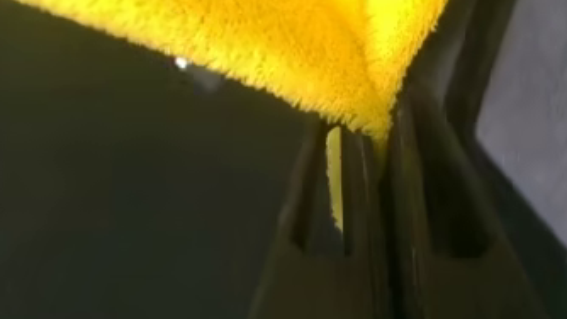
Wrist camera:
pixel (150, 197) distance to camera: 8.7in
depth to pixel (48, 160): 8.7in
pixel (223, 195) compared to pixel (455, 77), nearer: pixel (455, 77)
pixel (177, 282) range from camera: 9.2in
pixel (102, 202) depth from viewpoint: 8.9in
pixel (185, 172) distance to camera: 8.5in
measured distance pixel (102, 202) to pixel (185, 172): 1.5in
